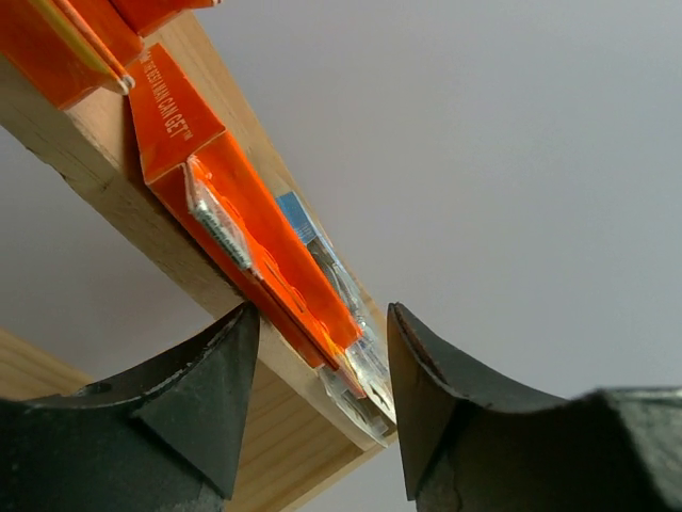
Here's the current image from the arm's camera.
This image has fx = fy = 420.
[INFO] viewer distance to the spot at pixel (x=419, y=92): 0.463 metres
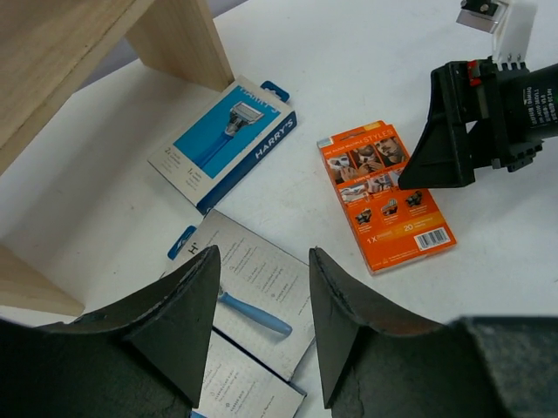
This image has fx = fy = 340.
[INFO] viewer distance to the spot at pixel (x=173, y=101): 0.557 metres
